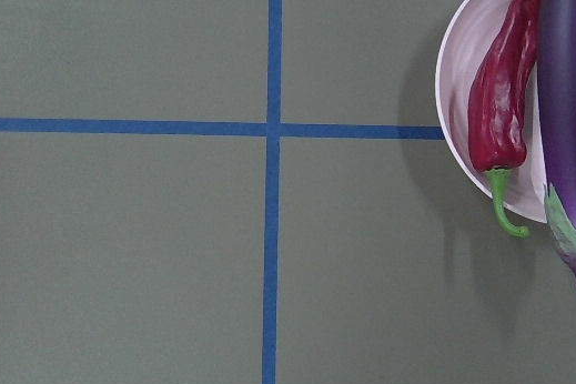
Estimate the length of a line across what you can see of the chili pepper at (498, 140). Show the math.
Actual size: about 14.9 cm
Edge pixels: (495, 213), (506, 11)
Size in pixels = sqrt((506 - 495)^2 + (213 - 11)^2) = 202 px
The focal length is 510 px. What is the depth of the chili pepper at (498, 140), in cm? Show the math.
Depth = focal length * actual size / size in pixels = 510 * 14.9 / 202 = 37.6 cm
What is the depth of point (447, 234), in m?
0.39
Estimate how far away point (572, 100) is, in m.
0.34
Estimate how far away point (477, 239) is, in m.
0.39
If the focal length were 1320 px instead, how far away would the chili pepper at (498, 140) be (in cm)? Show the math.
Depth = focal length * actual size / size in pixels = 1320 * 14.9 / 202 = 97.4 cm
